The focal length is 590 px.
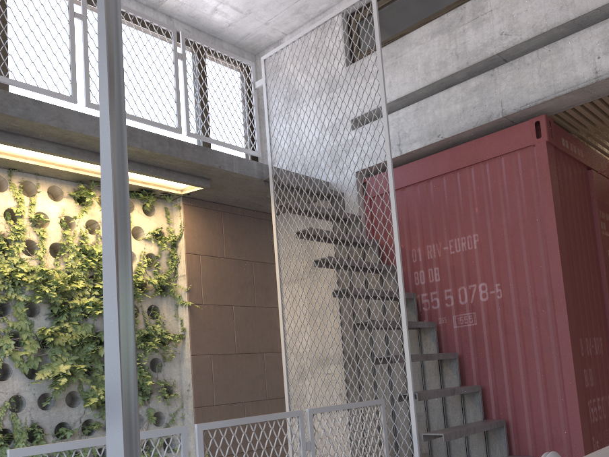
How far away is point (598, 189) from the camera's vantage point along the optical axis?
225 inches

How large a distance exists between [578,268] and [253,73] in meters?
3.47

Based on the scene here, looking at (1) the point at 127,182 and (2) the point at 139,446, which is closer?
(2) the point at 139,446

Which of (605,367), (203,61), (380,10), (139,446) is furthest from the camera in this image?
(203,61)

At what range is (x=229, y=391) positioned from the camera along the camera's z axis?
5.81 m

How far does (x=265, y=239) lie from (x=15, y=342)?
2810 mm

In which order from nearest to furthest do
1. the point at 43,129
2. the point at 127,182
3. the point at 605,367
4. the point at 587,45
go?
the point at 127,182, the point at 43,129, the point at 587,45, the point at 605,367

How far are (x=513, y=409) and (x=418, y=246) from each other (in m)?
1.73

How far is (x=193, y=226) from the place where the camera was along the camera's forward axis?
599 cm

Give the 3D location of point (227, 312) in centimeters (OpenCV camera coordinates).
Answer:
(-80, 86, 604)

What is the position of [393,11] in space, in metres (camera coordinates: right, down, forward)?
(0.89, -2.14, 6.26)

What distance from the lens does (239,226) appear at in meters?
6.44

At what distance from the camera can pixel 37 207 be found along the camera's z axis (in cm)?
508

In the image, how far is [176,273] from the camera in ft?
19.4

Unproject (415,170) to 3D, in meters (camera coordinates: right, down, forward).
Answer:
(1.07, -0.54, 5.79)

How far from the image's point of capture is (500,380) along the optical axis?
4.90m

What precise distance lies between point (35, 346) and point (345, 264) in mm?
2637

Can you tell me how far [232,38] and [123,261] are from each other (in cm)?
582

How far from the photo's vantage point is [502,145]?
5.20 m

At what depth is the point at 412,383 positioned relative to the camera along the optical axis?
4227mm

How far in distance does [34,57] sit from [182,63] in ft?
4.34

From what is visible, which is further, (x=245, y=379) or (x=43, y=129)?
(x=245, y=379)

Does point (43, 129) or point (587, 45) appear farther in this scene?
point (587, 45)
